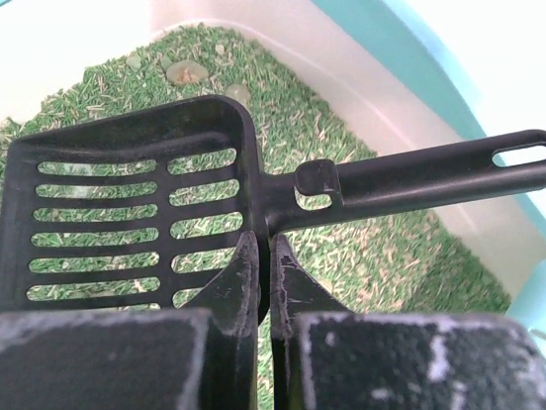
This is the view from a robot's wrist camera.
Q1. Find the handle. Give the pixel, then the depth in centimeters.
A1. <417, 178>, 14.0 centimeters

